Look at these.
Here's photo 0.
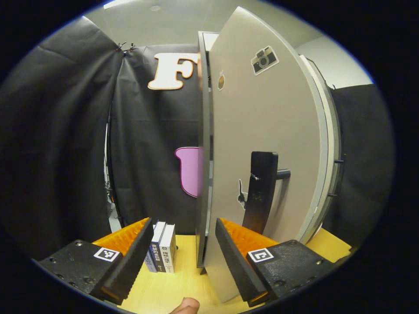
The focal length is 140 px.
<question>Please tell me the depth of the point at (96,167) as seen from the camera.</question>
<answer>45 cm</answer>
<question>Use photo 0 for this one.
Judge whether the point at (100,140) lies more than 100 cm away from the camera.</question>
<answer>nope</answer>
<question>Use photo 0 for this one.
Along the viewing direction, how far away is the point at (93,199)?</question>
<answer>42 cm</answer>
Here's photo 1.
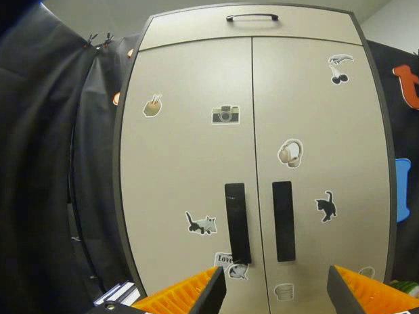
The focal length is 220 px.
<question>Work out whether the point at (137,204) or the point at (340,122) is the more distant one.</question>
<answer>the point at (137,204)</answer>
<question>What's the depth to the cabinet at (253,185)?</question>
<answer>32 cm</answer>
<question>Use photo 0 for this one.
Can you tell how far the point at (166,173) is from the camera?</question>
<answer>66 cm</answer>
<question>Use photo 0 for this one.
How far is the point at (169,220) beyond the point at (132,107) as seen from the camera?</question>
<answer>12 cm</answer>
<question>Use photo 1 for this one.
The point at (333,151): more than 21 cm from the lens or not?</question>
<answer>yep</answer>
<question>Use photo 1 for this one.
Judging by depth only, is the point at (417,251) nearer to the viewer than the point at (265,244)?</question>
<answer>nope</answer>
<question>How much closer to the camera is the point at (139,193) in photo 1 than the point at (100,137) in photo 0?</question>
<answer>10 cm</answer>
